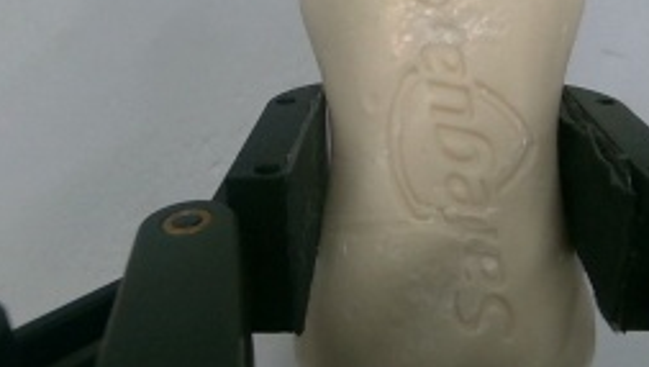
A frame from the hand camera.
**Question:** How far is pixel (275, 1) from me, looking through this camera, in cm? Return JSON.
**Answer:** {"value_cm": 16.0}

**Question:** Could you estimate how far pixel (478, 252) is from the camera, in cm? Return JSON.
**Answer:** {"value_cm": 8.4}

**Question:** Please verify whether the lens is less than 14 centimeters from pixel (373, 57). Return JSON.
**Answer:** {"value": true}

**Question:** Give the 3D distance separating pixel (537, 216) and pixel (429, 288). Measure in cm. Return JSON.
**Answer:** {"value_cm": 2.1}

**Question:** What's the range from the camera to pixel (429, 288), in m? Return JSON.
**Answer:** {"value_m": 0.084}

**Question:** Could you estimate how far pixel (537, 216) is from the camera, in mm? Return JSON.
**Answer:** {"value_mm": 86}

